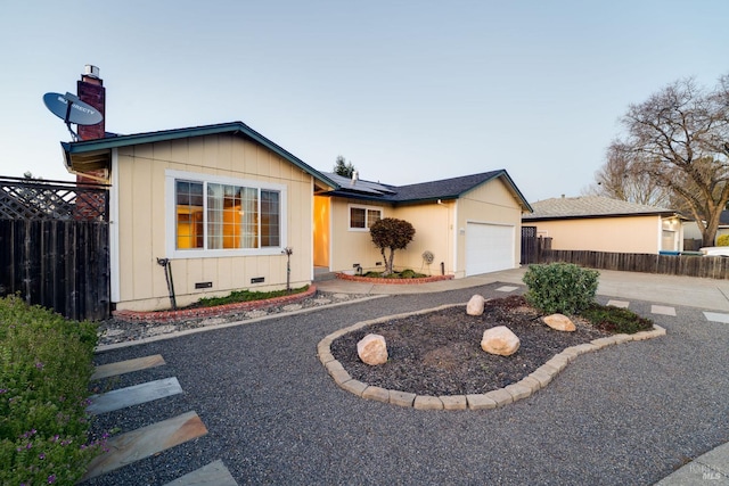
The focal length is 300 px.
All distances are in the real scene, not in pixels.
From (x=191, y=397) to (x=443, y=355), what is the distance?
284cm

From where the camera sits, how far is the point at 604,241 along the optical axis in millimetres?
16438

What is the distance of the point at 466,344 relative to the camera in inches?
164

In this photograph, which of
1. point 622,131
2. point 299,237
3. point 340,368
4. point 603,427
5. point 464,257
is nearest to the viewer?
point 603,427

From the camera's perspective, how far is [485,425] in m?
2.50

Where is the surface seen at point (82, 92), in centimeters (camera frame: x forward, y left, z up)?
(825, 781, 417)

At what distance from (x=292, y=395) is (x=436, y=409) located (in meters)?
1.40

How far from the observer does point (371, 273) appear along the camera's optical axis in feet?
35.9

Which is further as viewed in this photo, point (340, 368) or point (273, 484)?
point (340, 368)

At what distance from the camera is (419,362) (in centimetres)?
361

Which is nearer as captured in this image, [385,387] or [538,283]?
[385,387]

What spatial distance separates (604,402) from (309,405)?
282 cm

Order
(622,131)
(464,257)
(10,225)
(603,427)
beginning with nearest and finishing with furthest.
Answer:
(603,427)
(10,225)
(464,257)
(622,131)

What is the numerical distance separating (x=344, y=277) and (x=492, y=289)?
4.70 meters

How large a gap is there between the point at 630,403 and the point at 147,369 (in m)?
5.18

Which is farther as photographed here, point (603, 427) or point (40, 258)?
point (40, 258)

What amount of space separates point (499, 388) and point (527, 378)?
0.42 m

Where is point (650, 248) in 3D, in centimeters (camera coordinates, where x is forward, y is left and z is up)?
(1501, -1444, -29)

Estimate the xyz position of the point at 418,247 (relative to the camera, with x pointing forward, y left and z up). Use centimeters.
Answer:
(1147, -208, -18)

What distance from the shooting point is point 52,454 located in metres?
1.40

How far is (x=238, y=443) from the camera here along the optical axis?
7.50 feet

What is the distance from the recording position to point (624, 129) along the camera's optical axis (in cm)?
2088

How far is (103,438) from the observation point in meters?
2.11
